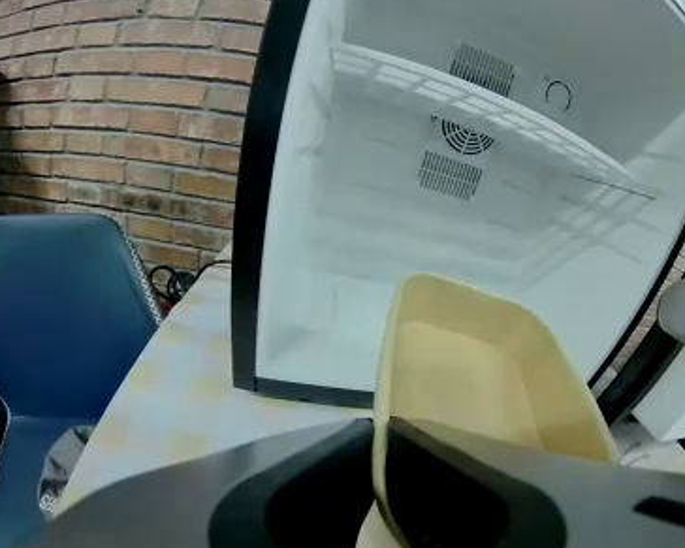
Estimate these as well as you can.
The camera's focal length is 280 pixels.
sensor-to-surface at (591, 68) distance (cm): 25.5
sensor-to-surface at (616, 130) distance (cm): 25.8
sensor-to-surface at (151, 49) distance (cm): 45.0
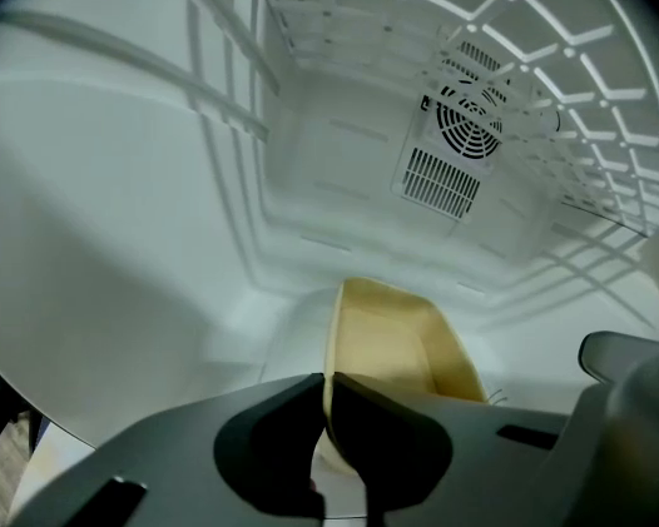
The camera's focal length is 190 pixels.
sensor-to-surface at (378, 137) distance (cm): 16.8
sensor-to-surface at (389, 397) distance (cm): 6.9
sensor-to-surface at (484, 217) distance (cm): 19.9
